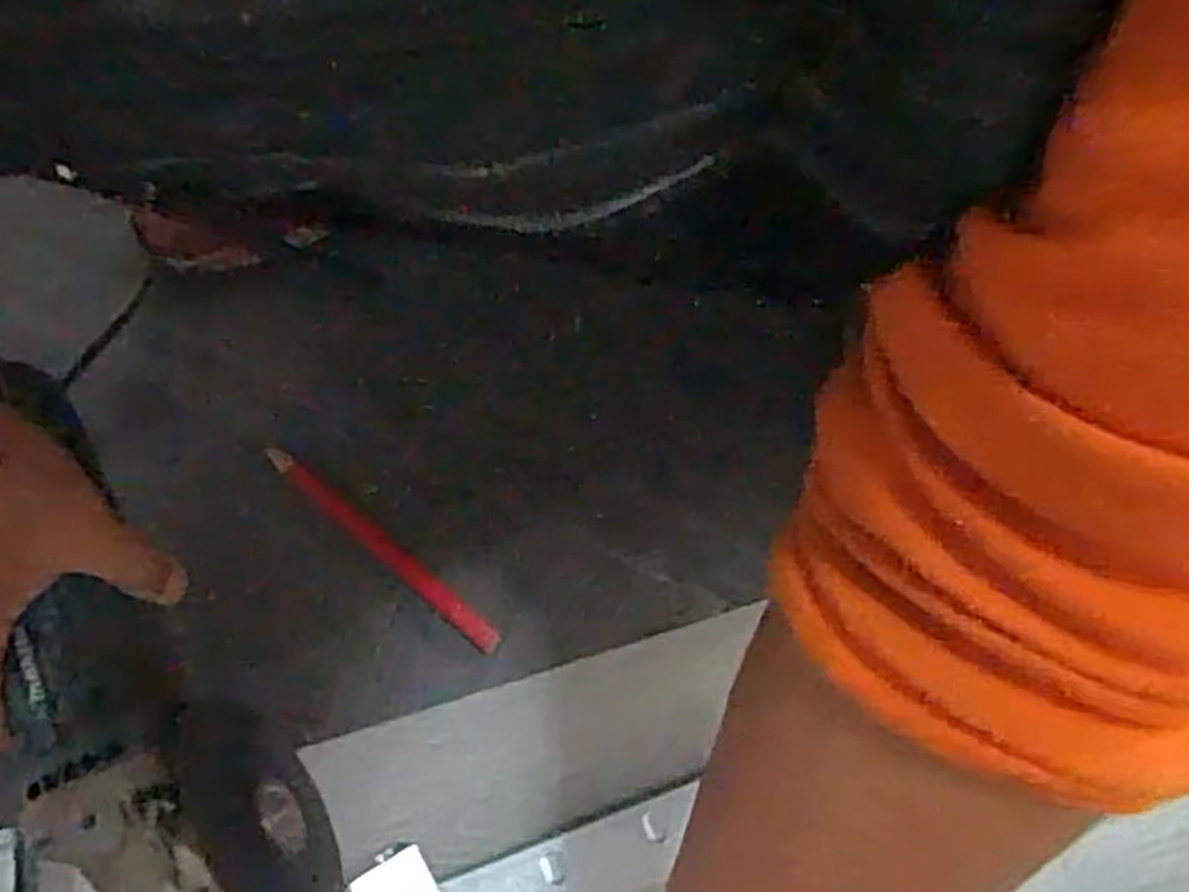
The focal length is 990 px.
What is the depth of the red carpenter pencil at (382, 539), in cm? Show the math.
Edge pixels: (271, 448), (497, 650)
Physical size parallel to the image plane ≈ 15.8 cm
Size in pixels = √((497 − 271)² + (650 − 448)²) = 303 px
Distance = focal length × physical size / size in pixels = 990 × 15.8 / 303 = 51.6 cm
